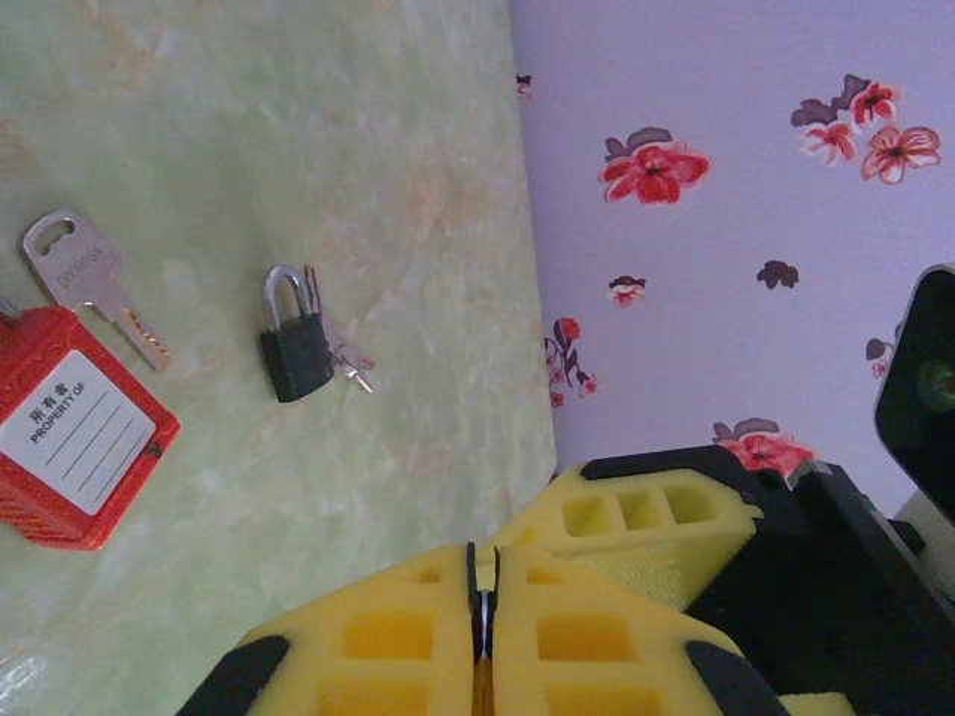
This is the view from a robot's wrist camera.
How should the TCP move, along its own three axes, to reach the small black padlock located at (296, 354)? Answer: You'd move 7.4 centimetres to the left, 3.7 centimetres down and 12.8 centimetres forward.
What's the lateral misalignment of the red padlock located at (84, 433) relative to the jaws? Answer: Should be 9.3 centimetres to the left.
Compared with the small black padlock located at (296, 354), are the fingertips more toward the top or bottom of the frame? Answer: The fingertips are closer to the bottom edge than the small black padlock located at (296, 354).
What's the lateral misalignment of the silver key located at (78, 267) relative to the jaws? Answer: Should be 10.9 centimetres to the left.
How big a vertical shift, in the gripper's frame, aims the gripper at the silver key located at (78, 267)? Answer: It's 1.8 centimetres up.
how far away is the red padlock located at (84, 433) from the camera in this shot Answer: 13.5 centimetres or so.
